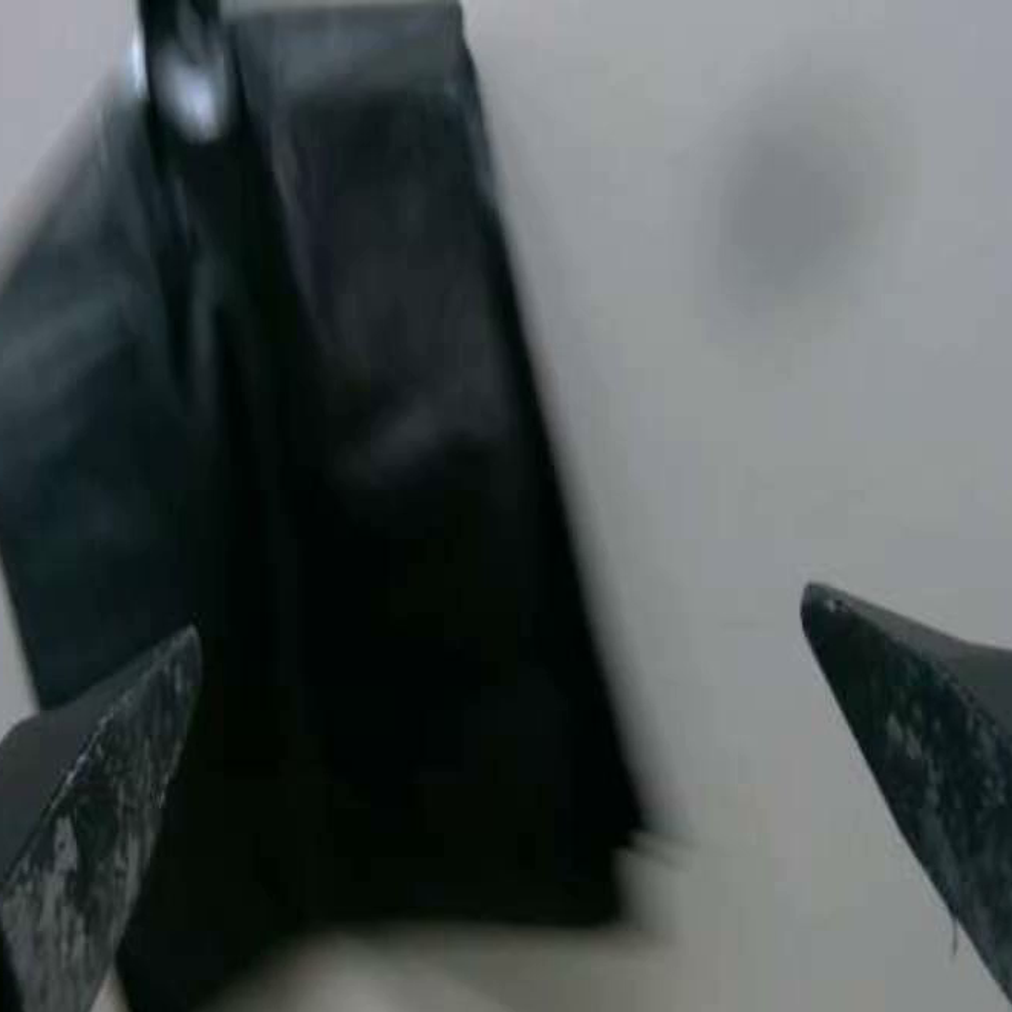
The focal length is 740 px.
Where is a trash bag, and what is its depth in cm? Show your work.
Location: (257, 426)
Edge pixels: (4, 573), (549, 450)
Apparent span = √((549 − 4)² + (573 − 450)²) = 559 px
Actual span ≈ 24.9 cm
Depth = focal length × actual span ÷ apparent span = 740 × 24.9 ÷ 559 = 33.0 cm
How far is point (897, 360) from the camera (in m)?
0.32
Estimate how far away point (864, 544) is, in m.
0.33
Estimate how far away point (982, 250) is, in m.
0.31
